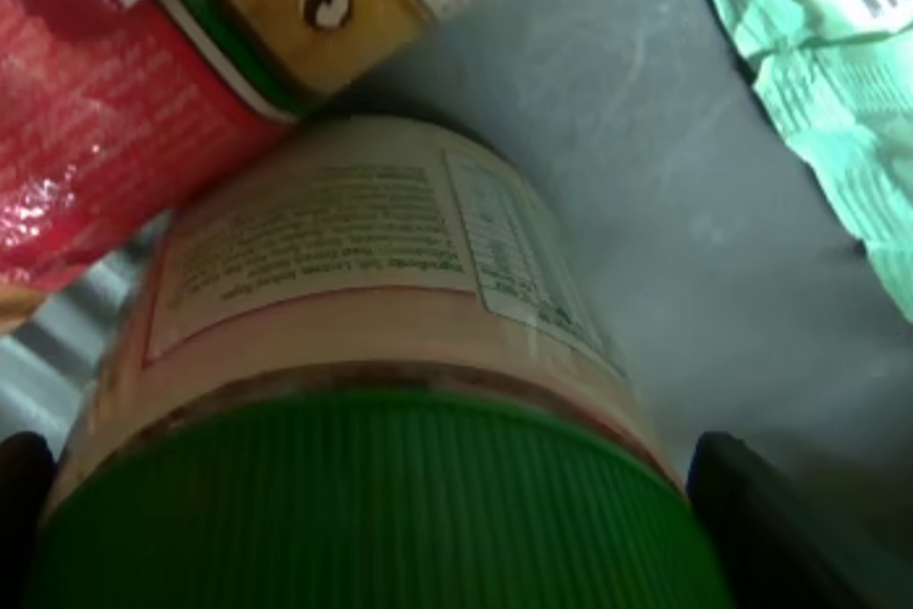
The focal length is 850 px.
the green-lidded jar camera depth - 65 mm
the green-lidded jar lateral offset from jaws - 2 mm right
